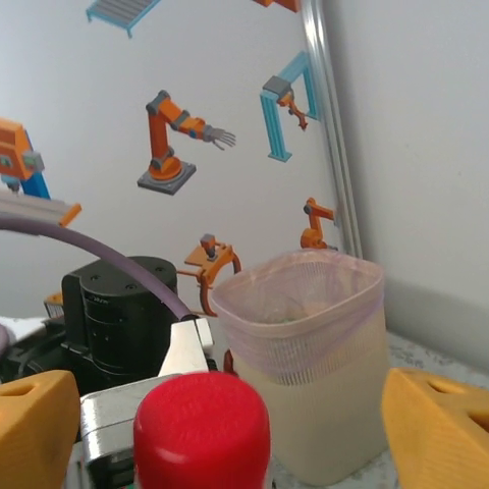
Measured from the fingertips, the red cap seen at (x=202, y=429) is 1.1 centimeters away.
